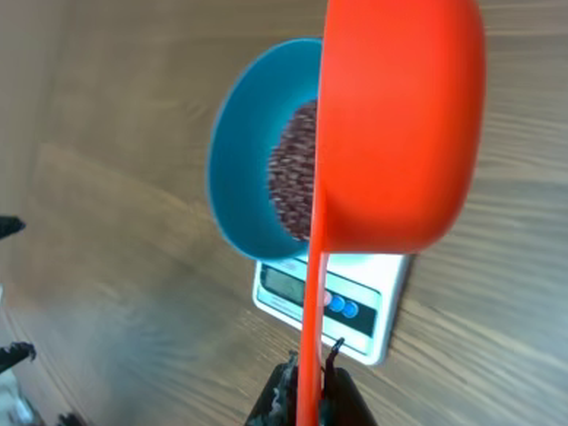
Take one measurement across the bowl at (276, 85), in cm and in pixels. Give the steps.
Physical size ≈ 16.2 cm
Opposite edges: (252, 256), (269, 50)
Apparent size = √((269 - 252)² + (256 - 50)²) = 207 px
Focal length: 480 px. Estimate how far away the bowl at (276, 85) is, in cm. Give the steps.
Depth = focal length × physical size / apparent size = 480 × 16.2 / 207 = 37.6 cm
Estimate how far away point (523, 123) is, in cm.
34.3
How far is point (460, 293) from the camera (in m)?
0.355
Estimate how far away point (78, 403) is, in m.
0.696
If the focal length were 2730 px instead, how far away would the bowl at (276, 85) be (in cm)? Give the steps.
Depth = focal length × physical size / apparent size = 2730 × 16.2 / 207 = 213.7 cm
